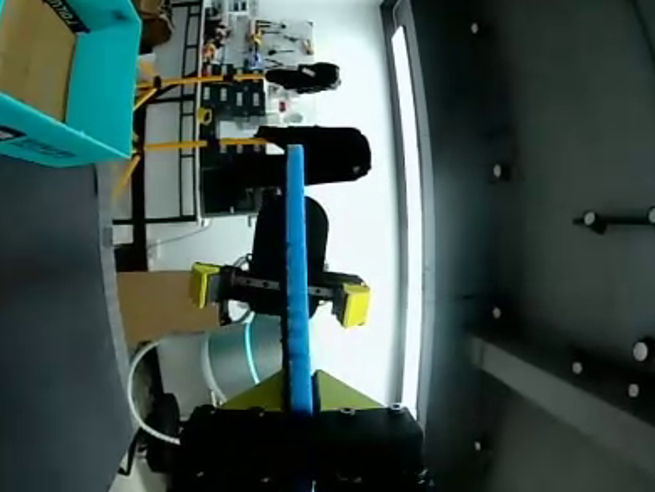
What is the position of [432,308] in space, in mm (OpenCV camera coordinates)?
(948, 560, 3073)

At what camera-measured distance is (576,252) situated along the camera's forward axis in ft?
7.04

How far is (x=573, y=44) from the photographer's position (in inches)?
71.33

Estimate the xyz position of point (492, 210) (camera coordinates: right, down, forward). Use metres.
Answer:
(1.601, -0.330, 3.155)

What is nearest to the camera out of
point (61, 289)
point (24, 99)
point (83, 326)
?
point (24, 99)

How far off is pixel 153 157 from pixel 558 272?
3530mm

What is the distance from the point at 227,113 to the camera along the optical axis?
253.8 cm

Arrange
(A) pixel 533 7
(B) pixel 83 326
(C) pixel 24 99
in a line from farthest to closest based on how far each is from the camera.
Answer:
1. (A) pixel 533 7
2. (B) pixel 83 326
3. (C) pixel 24 99

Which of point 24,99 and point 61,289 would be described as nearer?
point 24,99

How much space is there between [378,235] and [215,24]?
95.14 inches

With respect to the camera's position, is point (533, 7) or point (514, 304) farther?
point (514, 304)

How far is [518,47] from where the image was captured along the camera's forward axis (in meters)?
2.41

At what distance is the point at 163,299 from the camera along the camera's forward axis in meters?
2.14

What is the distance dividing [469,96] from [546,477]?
359.8 centimetres

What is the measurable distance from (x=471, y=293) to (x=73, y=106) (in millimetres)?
3354

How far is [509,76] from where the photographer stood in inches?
103.05

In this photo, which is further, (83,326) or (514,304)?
(514,304)

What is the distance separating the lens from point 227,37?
265.1 centimetres

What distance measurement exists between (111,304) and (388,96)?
3258 mm

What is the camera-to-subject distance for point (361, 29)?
3.23 m

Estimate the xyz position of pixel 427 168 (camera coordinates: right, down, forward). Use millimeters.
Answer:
(878, -667, 2967)

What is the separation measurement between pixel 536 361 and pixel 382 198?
2.01m

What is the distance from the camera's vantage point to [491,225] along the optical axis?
3193 mm
